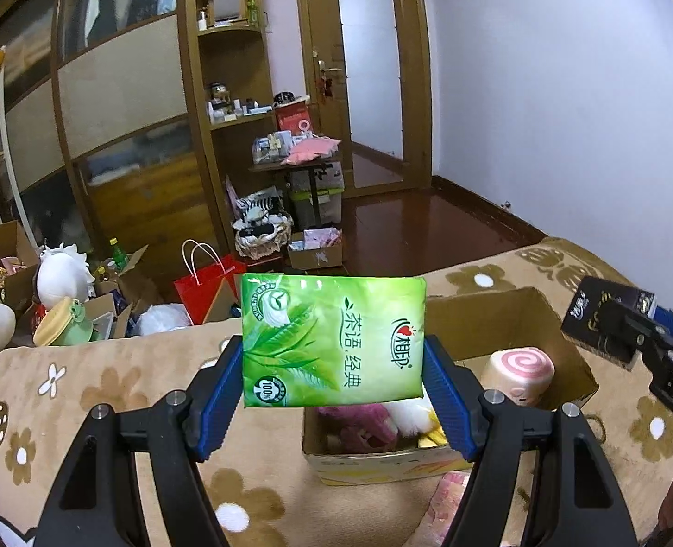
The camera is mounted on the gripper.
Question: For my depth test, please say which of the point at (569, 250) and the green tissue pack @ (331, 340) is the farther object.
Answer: The point at (569, 250)

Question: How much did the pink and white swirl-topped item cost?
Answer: I can't tell its price from what I see.

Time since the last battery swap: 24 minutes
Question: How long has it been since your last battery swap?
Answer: It has been 24 minutes since my last battery swap.

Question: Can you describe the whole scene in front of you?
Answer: I'm looking at a room with a flower-patterned brown blanket in front of me, an open cardboard box of soft-looking items on it, and a green pack held up by my gripper. Behind it are a wood-framed wardrobe, shelves full of small items, a door and a dark reddish floor. Bags, boxes and other clutter sit on the left, and a black box is held by another gripper on the right.

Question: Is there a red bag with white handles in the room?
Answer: Yes, there is.

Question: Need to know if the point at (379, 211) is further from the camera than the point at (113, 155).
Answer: Yes

